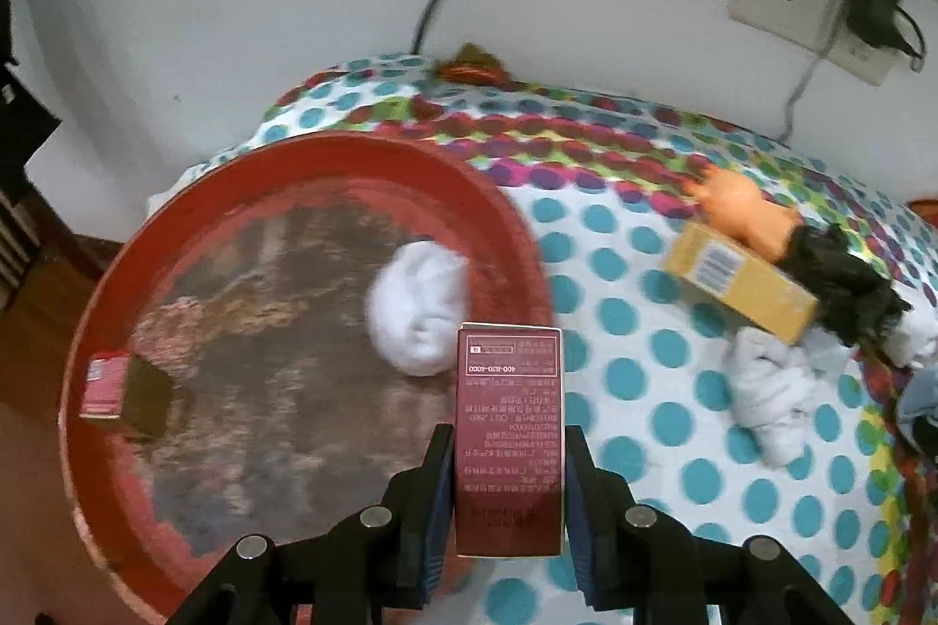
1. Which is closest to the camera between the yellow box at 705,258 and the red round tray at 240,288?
yellow box
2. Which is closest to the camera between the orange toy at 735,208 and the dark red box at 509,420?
dark red box
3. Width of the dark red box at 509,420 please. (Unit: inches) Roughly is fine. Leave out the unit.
1
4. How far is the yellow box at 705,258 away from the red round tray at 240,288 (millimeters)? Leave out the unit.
284
